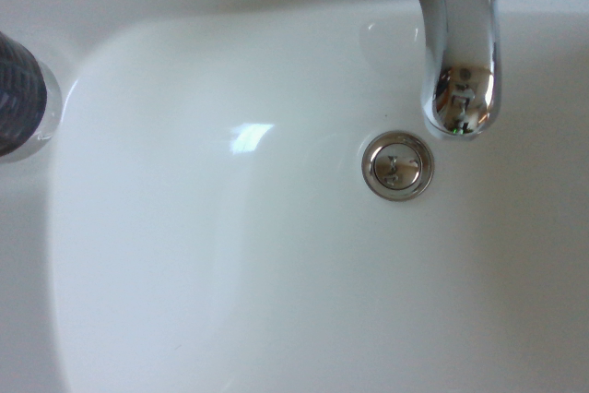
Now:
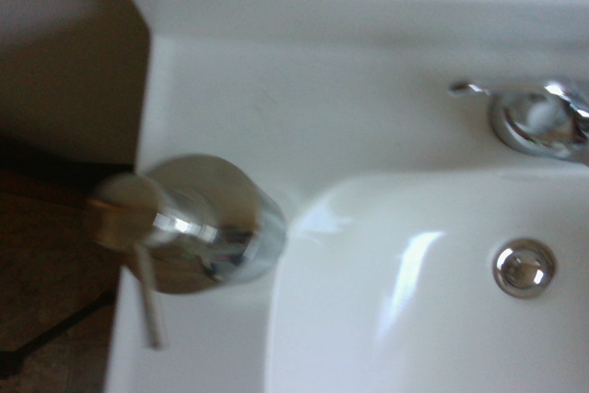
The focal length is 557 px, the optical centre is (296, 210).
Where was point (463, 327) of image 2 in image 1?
[280, 205]
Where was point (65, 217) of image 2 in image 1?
out of view
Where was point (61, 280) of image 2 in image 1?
out of view
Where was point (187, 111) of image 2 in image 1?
out of view
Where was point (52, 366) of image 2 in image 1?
out of view
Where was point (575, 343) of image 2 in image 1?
[410, 216]
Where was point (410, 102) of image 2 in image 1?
out of view
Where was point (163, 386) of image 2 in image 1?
out of view
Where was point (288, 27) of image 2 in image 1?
out of view
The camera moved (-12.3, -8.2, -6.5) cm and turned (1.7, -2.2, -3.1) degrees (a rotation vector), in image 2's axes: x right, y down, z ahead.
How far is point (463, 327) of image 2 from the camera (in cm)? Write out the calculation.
In image 1: (280, 205)
Lens distortion: small
Corrected for the turn = (280, 205) rotated by (-1.7, 2.2, 3.1) degrees = (301, 221)
Disparity in x = 301 - 463 = -162 px
Pixels from centre = 301 - 296 = 5 px
Depth = (focal length * move right - pixels from centre * move ahead) / disparity = (557 * (-12.3) - 5 * (-6.5)) / (-162) = (-6851.1 - (-32.5)) / (-162) = -6818.6 / (-162) = 42.1 cm
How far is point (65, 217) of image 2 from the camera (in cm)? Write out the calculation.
In image 1: out of view, so can't triangulate
Depth by eye: about 118.6 cm
